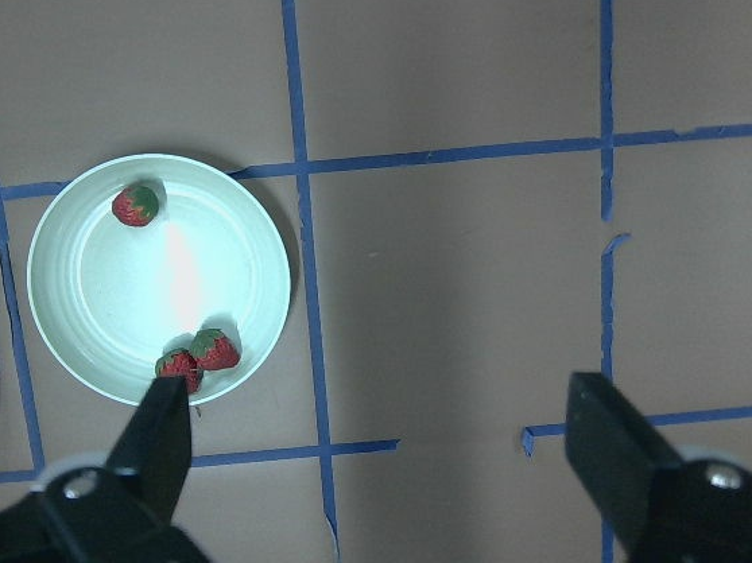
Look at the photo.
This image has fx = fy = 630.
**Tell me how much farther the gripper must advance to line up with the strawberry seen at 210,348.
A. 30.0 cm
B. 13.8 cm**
A.

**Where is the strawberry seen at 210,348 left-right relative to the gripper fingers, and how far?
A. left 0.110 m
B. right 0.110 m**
A.

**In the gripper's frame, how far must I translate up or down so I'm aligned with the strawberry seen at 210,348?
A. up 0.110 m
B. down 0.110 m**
B.

